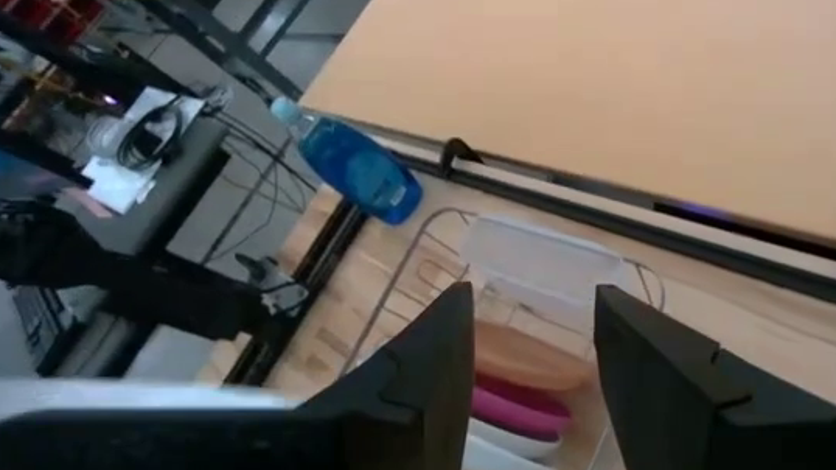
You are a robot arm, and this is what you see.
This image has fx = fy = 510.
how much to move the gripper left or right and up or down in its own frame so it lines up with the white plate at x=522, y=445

Right 19 mm and down 288 mm.

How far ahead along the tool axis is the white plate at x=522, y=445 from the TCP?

Approximately 253 mm.

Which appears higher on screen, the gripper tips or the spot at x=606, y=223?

The spot at x=606, y=223.

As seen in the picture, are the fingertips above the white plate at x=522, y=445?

Yes.

